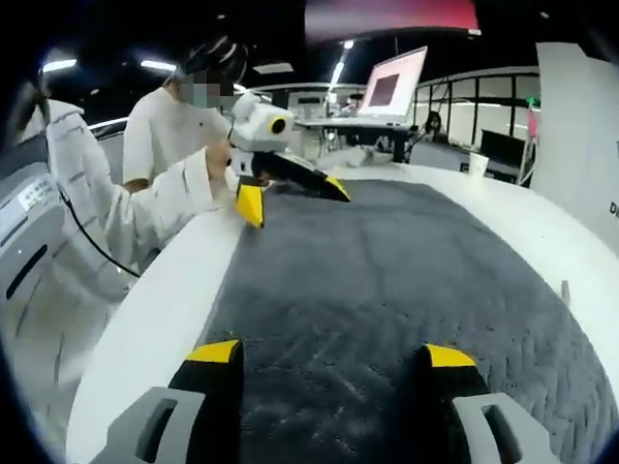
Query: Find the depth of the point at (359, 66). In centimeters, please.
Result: 421.6 cm.
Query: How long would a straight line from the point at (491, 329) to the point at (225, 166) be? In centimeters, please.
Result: 37.6 cm.
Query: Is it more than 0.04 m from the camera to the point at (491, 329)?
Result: Yes.
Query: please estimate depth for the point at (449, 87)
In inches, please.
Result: 134.6 in.
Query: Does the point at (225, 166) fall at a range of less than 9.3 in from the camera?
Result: No.
